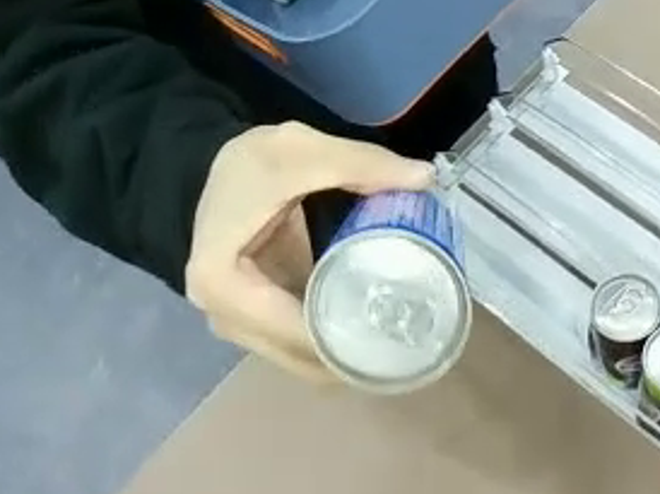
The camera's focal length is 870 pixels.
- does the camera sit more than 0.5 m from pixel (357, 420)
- Yep.
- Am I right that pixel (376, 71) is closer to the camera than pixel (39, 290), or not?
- Yep.
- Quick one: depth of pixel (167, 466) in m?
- About 0.764 m.
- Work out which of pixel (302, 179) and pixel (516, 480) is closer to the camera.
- Pixel (302, 179).
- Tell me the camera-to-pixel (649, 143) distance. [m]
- About 0.744 m.
